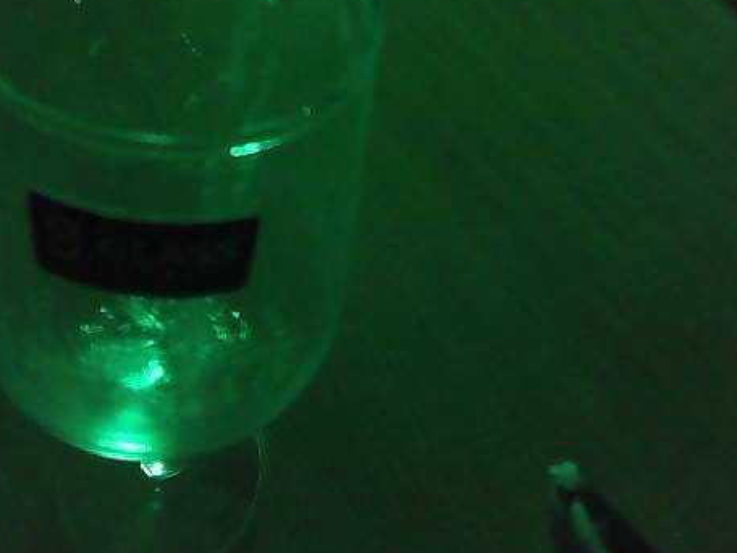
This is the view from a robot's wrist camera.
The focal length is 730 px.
**Question:** Give the vertical distance between the gripper's pointing direction and the dark label at pixel (139, 244) in the hand-mounted camera view. Roughly is fine.
**Answer:** 3 cm up.

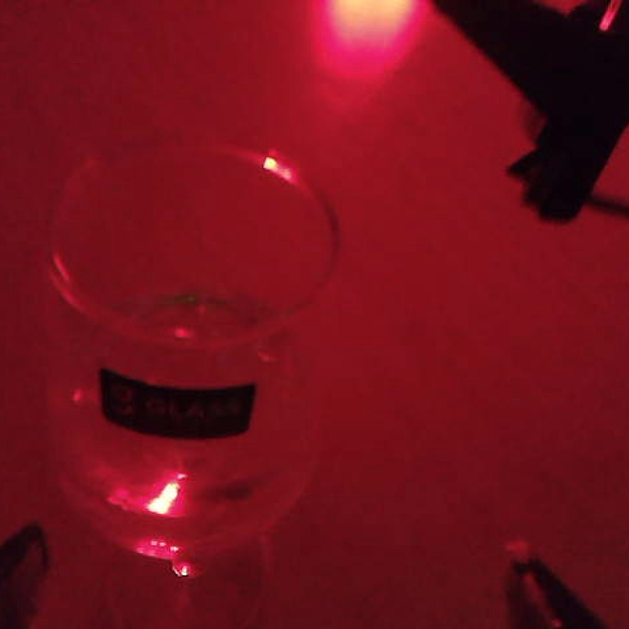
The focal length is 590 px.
**Question:** Give the vertical distance between the gripper's pointing direction and the dark label at pixel (178, 405) in the hand-mounted camera view. Roughly is fine.
**Answer:** 1 cm up.

